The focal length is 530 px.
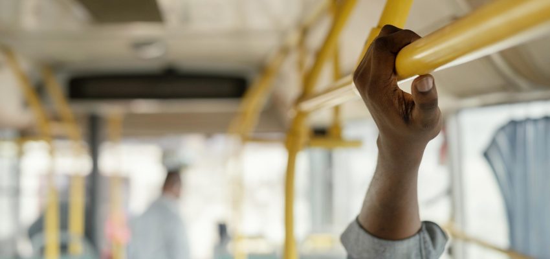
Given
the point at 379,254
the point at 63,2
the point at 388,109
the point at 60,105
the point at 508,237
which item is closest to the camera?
the point at 388,109

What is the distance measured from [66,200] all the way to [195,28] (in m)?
3.86

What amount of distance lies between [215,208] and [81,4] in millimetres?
6730

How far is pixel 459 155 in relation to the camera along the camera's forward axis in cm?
281

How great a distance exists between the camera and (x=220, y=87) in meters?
4.48

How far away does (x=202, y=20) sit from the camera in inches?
116

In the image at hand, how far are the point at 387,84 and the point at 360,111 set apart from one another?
307 cm

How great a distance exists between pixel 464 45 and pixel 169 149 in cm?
363

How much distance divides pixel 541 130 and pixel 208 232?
24.8 ft

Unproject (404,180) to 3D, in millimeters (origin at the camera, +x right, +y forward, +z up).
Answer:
(196, 801, -77)

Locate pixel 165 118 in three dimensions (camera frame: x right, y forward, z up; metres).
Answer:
(-1.22, 5.89, 0.12)

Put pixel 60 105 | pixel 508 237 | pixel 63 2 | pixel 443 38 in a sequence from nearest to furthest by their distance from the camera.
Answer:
pixel 443 38 < pixel 508 237 < pixel 63 2 < pixel 60 105

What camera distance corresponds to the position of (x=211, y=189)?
8.85 meters

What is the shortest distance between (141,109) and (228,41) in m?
1.38

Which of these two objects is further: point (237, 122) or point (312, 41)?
point (237, 122)

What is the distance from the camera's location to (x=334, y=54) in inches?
82.6

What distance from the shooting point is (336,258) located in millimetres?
3619

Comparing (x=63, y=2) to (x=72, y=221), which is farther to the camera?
(x=72, y=221)

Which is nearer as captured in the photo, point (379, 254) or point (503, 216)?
point (379, 254)

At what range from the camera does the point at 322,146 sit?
81.0 inches

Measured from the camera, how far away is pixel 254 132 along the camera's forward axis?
5.70m

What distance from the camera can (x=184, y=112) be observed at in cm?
573

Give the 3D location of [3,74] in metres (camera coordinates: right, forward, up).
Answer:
(-2.22, 4.32, 0.45)
